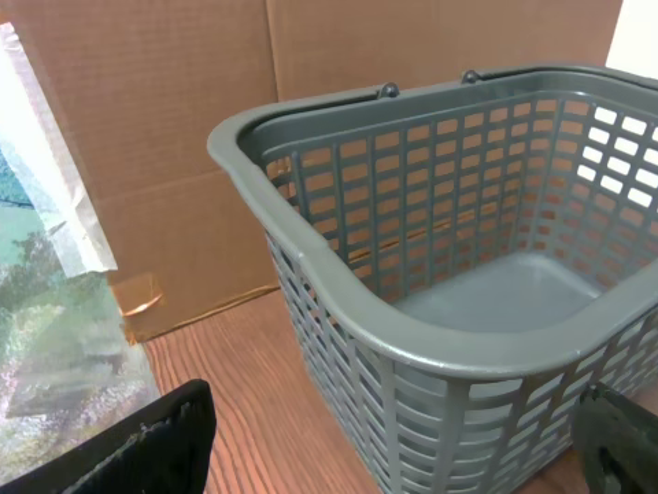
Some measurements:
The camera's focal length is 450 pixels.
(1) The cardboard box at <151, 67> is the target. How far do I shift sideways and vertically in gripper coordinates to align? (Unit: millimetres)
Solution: Left by 210 mm, then up by 43 mm.
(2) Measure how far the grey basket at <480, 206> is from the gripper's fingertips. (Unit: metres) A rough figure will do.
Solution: Roughly 0.45 m.
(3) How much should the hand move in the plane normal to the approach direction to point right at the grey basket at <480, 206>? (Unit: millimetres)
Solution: Right by 104 mm, then down by 115 mm.
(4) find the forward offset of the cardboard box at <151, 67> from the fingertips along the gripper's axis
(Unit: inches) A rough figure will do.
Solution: Roughly 14 in.
